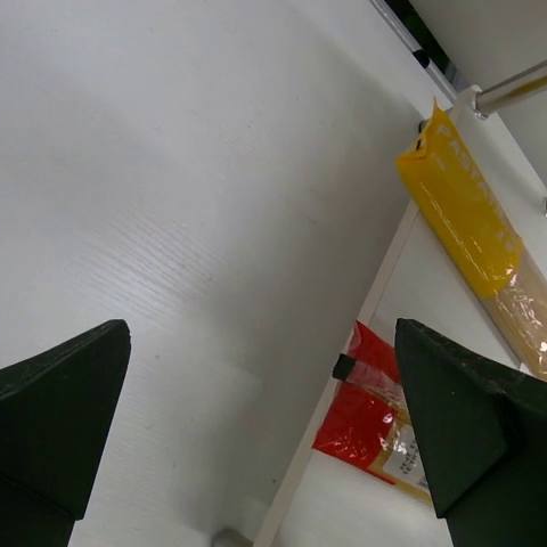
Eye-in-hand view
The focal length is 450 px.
distance from fingertips to the small orange-yellow pack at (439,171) ... 27 centimetres
